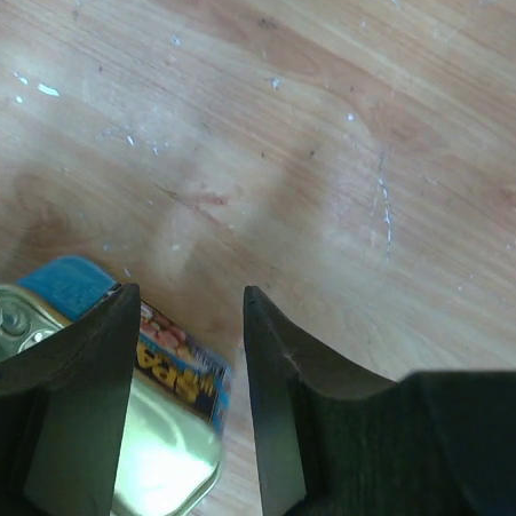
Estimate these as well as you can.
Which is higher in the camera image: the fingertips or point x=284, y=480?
The fingertips.
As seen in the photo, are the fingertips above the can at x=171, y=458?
Yes.
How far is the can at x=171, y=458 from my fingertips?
0.055 m.
